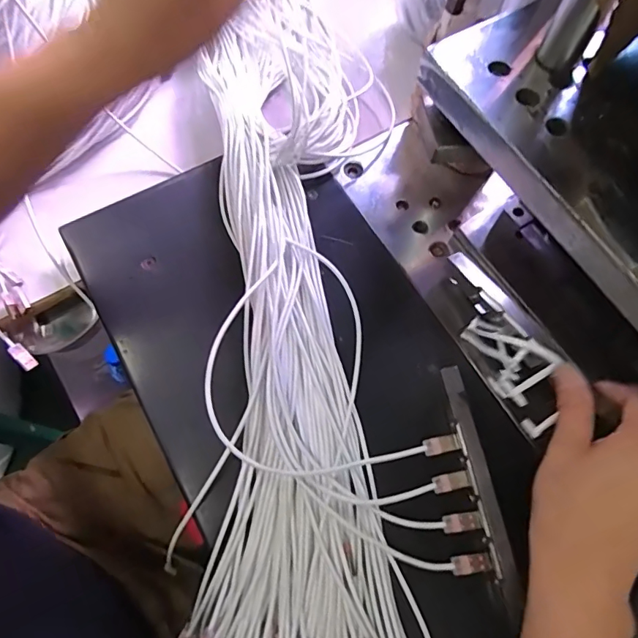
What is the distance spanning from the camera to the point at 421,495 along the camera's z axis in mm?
358

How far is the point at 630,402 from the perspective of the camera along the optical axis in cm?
30.9

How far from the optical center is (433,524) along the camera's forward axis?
35.1cm

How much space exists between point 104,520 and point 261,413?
0.25 m

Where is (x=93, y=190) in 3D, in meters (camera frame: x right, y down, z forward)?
(-0.245, -0.139, 0.513)

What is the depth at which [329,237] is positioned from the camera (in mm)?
457

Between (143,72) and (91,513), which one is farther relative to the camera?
(91,513)

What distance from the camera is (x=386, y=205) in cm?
62.9

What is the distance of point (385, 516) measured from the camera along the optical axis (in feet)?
1.14

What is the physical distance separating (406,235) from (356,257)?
0.604 ft

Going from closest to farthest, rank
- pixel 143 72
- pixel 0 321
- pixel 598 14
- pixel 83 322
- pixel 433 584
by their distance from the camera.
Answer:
pixel 598 14 < pixel 143 72 < pixel 433 584 < pixel 0 321 < pixel 83 322

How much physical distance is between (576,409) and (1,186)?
16.52 inches

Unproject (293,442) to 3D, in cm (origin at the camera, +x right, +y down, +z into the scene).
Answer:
(-1.9, 9.3, 35.5)

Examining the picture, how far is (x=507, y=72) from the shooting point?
0.27 m

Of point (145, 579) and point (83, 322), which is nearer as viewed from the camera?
point (145, 579)

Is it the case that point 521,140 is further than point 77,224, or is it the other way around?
point 77,224

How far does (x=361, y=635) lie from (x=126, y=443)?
30.5 cm

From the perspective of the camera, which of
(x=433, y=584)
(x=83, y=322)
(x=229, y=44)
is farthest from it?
(x=83, y=322)

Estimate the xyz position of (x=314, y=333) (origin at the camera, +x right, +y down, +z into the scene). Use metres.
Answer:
(-0.003, 0.012, 0.402)

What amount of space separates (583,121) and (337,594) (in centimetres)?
33.4

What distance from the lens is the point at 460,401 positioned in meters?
0.38

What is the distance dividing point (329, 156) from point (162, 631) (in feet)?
1.51

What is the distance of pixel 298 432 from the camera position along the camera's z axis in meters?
0.36
